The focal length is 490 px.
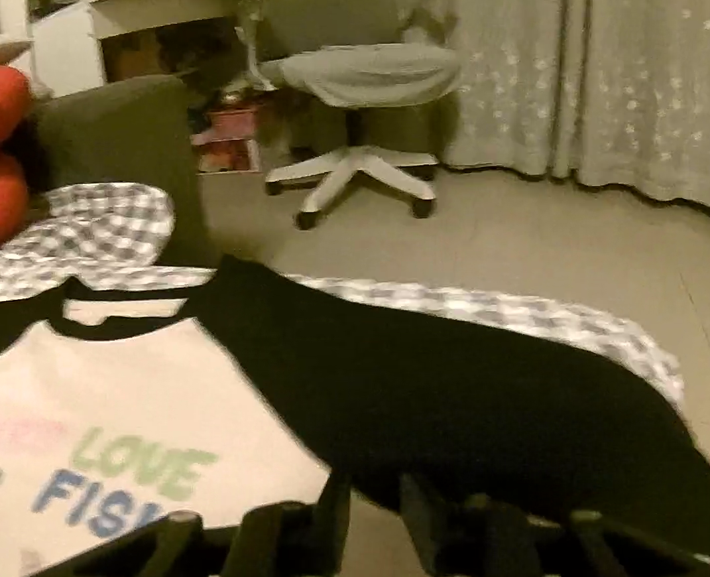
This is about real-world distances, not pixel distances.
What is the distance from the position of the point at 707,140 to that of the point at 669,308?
0.803m

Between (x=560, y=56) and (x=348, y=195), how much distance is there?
2.859ft

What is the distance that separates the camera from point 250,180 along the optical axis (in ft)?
5.969

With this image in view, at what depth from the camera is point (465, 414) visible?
219mm

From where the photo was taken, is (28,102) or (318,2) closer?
(28,102)

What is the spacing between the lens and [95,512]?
7.26 inches

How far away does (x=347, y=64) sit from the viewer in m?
1.168

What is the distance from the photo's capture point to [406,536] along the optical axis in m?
0.169

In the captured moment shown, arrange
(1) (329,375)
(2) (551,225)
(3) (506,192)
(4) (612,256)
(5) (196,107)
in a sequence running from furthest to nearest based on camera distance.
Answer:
(5) (196,107), (3) (506,192), (2) (551,225), (4) (612,256), (1) (329,375)

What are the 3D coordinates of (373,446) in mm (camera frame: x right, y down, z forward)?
(8, 67, 206)

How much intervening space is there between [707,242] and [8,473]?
5.816ft

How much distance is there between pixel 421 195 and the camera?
1.407 meters

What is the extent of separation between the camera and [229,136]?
1879mm

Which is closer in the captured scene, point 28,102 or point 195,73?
point 28,102

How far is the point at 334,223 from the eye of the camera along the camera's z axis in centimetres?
142.5

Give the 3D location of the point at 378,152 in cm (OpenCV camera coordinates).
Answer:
(7.2, -45.0, 159.0)

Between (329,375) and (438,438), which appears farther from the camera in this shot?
(329,375)

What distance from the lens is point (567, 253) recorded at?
4.109 feet

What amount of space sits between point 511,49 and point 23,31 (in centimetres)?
151.2

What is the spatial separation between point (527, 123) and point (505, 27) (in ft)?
1.164

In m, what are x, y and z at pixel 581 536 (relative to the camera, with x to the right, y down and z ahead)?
(0.040, 0.043, 0.073)

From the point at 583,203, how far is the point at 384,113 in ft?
2.456

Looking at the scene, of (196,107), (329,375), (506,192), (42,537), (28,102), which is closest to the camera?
(42,537)
